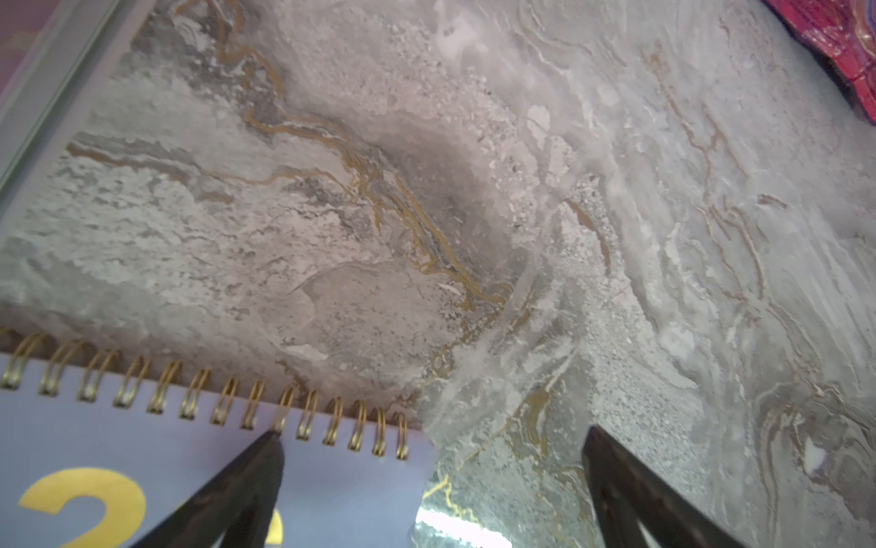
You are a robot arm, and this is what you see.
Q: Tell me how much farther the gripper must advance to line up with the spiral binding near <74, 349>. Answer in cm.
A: 1.2 cm
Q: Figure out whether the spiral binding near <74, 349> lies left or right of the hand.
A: left
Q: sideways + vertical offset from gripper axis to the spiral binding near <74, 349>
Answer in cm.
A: left 11.2 cm and up 2.4 cm
